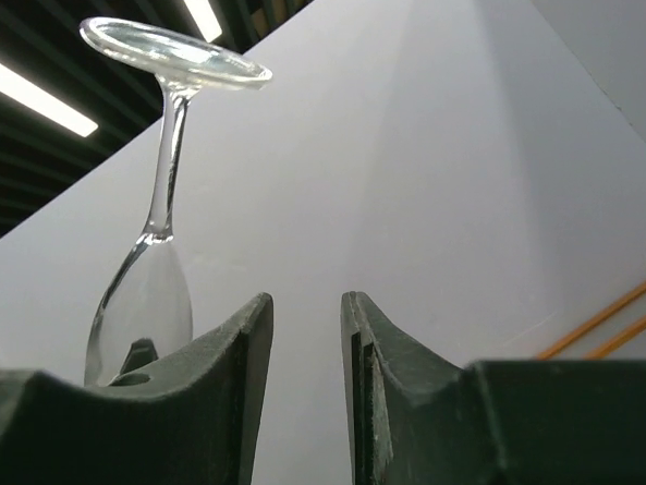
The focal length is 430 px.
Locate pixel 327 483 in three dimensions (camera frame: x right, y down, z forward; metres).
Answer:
(0.007, 0.366, 0.639)

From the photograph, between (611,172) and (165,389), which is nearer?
(165,389)

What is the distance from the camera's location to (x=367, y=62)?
0.681 m

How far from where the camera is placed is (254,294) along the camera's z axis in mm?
668

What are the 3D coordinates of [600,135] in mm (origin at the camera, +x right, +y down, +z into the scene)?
(423, -162, 642)

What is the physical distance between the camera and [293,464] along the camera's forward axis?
645mm

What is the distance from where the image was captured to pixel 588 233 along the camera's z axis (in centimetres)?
63.5

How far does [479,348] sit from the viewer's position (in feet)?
2.084

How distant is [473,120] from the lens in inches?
25.93

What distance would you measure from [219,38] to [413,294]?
2411mm

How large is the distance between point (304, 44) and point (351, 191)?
251 millimetres

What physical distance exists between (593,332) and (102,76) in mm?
2413

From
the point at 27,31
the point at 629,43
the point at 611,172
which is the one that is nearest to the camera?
the point at 629,43

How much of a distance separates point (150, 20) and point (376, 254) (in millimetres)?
2078

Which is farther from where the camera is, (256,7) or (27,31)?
(256,7)

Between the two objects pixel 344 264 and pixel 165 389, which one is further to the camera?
pixel 344 264

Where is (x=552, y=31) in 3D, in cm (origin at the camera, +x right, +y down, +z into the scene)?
(35.6, -32.7, 65.6)

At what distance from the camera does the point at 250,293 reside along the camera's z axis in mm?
669

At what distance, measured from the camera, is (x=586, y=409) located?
32 millimetres

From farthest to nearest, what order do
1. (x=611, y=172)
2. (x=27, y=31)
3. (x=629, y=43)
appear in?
(x=27, y=31), (x=611, y=172), (x=629, y=43)

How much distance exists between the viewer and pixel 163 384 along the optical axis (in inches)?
2.72

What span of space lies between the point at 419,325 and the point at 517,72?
1.368 ft

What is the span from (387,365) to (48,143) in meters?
2.766
